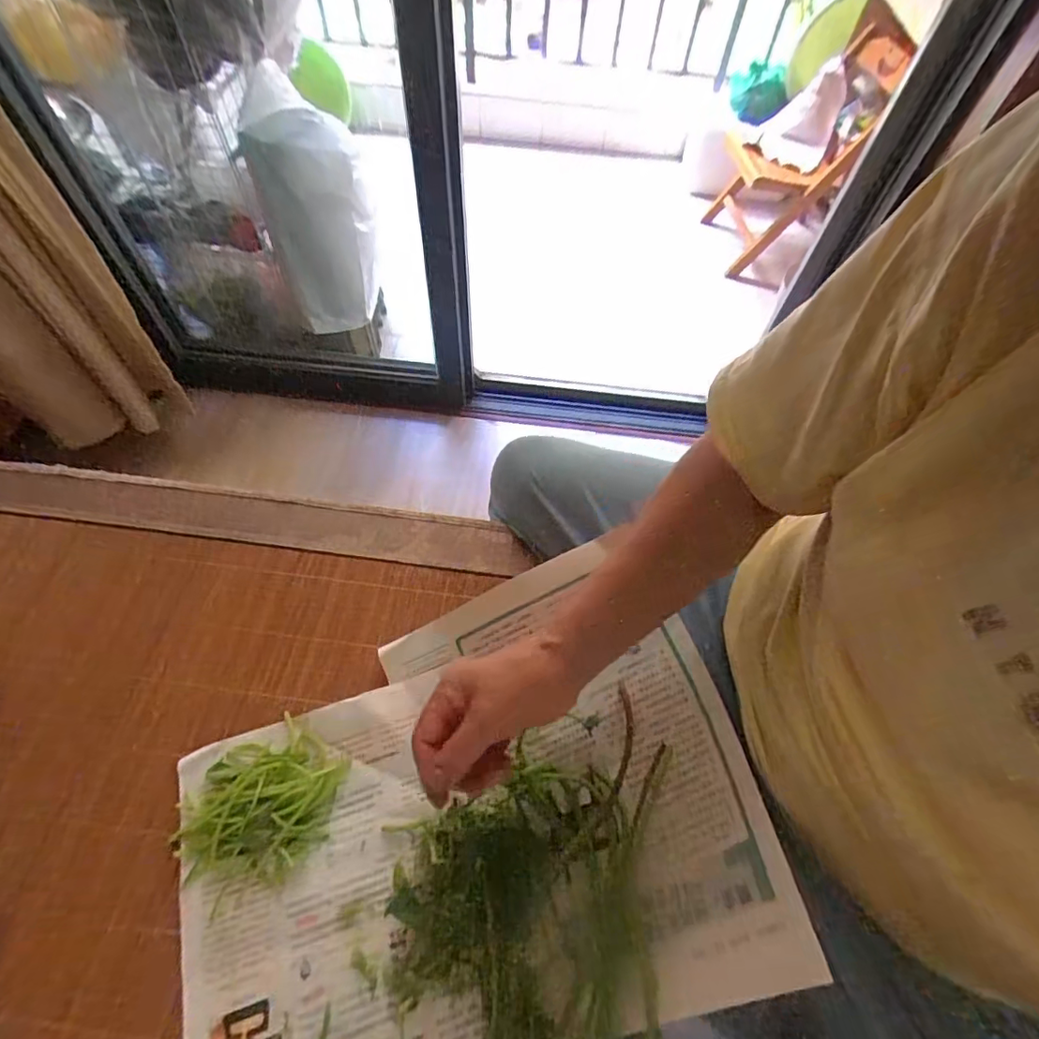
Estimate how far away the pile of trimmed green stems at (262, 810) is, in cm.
43.5
